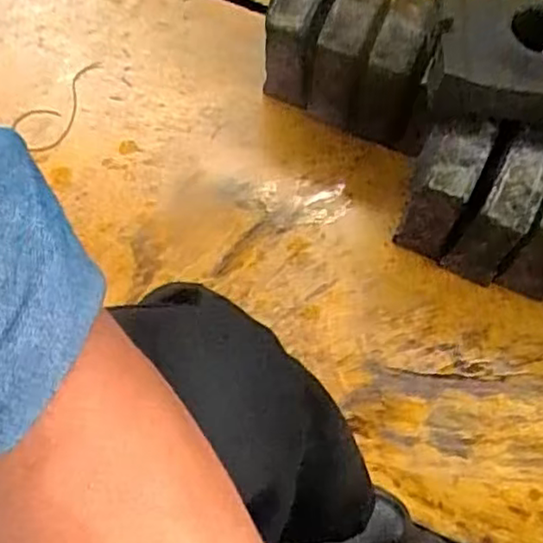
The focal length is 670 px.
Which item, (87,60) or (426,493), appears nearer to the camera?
(426,493)

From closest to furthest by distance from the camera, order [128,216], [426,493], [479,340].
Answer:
[426,493] → [479,340] → [128,216]

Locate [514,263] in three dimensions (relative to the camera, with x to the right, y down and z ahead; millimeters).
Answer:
(314, -10, 861)

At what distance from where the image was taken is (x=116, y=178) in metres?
0.997

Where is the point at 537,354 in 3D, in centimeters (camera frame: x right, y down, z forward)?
(35.9, 11.2, 89.7)

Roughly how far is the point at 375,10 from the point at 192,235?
0.403 meters

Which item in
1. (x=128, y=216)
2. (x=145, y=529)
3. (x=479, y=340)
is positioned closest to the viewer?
(x=145, y=529)

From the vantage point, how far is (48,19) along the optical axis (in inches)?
42.90

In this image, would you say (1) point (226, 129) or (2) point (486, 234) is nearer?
(2) point (486, 234)

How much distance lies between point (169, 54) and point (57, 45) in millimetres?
210

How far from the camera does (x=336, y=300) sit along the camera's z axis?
3.052 ft

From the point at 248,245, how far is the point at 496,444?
421 millimetres

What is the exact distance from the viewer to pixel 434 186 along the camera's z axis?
808 mm

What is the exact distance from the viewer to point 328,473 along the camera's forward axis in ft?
1.775

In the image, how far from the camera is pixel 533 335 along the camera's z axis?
0.910 metres

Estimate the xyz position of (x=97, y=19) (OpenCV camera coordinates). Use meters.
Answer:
(-0.263, -0.381, 1.040)

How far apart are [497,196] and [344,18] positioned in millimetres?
321

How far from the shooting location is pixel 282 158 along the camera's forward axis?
3.192ft

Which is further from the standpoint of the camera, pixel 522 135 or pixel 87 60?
pixel 87 60

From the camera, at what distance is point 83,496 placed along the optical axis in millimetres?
221

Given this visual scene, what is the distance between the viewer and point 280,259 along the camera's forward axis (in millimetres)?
943

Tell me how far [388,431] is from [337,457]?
1.072 feet

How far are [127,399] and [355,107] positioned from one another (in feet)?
2.691
